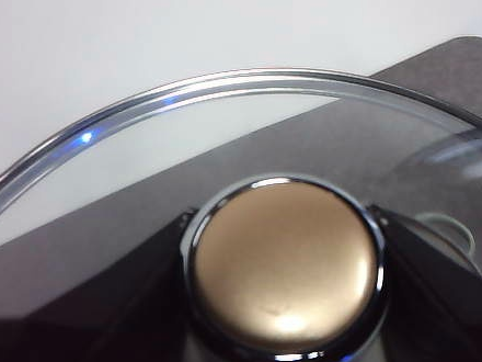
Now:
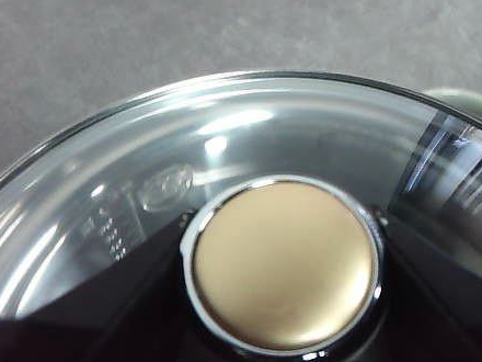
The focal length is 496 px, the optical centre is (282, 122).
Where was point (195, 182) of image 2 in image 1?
hidden
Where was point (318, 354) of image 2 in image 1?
moved
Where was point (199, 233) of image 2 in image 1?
moved
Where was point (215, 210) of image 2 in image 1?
moved
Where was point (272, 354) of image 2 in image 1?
moved
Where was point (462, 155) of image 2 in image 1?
hidden
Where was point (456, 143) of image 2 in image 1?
hidden
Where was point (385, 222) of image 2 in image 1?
on the gripper
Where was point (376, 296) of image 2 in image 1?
moved
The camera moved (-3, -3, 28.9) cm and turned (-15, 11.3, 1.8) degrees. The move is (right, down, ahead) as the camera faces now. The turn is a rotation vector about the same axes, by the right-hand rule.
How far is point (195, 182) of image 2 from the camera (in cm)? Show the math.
In image 1: hidden, so can't triangulate
Depth ≈ 17.2 cm
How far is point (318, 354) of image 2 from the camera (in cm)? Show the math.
In image 1: it moved, so can't triangulate
Depth ≈ 8.9 cm
